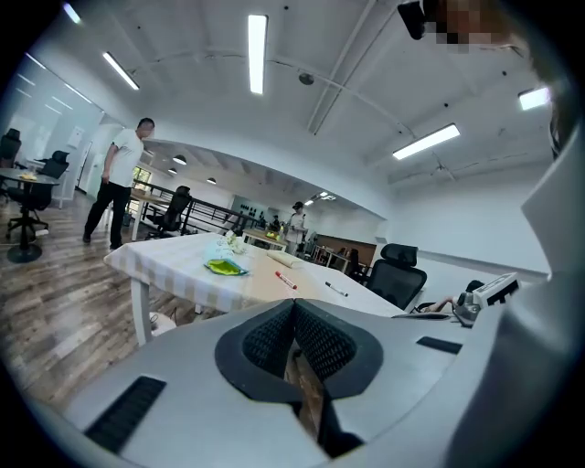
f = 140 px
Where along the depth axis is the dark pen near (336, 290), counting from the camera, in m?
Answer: 0.67 meters
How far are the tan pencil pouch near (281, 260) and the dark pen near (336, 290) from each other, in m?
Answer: 0.39 meters
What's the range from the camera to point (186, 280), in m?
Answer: 0.34 meters
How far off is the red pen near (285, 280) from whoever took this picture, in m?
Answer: 0.59 meters
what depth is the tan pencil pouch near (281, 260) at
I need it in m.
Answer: 0.89 meters
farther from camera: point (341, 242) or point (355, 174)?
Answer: point (341, 242)
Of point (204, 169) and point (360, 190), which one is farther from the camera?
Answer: point (204, 169)
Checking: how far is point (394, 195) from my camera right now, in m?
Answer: 3.68 meters
